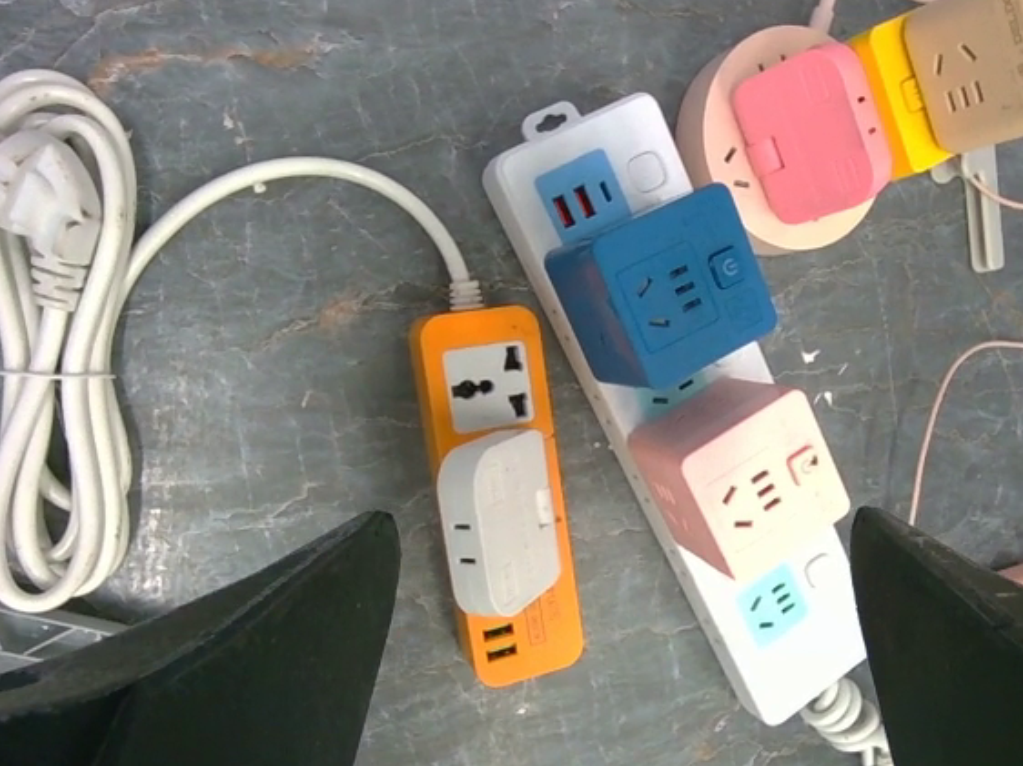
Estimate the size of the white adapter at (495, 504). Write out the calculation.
Physical size ≈ 6.7 cm
Edges: (486, 435), (511, 615)
Apparent size = √((511 − 486)² + (615 − 435)²) = 182 px
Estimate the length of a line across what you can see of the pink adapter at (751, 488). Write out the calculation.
Physical size ≈ 7.8 cm
Edges: (700, 392), (787, 556)
Apparent size = √((787 − 700)² + (556 − 392)²) = 186 px
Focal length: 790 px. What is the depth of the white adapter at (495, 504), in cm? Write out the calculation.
Depth = focal length × physical size / apparent size = 790 × 6.7 / 182 = 29.1 cm
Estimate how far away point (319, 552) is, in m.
0.118
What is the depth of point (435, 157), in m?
0.329
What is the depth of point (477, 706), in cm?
36.6
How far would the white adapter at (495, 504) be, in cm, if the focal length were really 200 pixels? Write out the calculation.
Depth = focal length × physical size / apparent size = 200 × 6.7 / 182 = 7.4 cm
